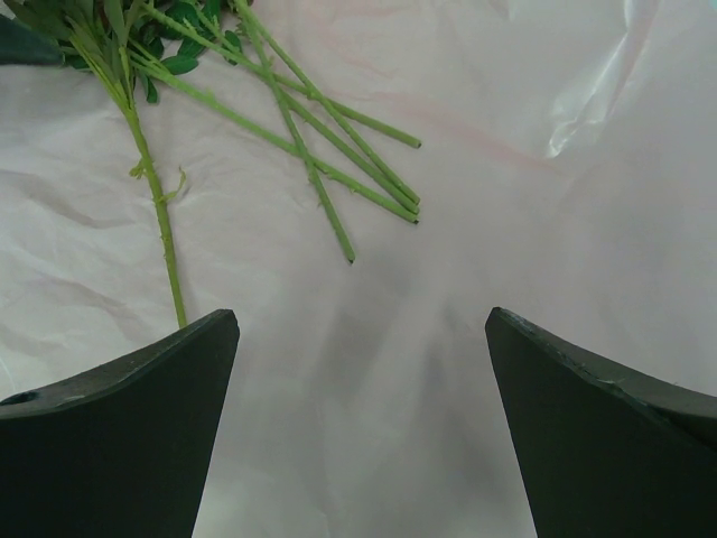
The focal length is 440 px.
- Which way should the wrist camera pan, left or right, to bring the stem seen at (250, 19) to the middle of the image?
(A) left (B) right
- (A) left
- Of the left or right border of the picture, which does the paper seen at (561, 173) sit nearer to?
(A) left (B) right
- (B) right
- Quick one, camera's view: which side of the stem seen at (250, 19) is farther from the gripper, left or right?
(A) right (B) left
- (B) left
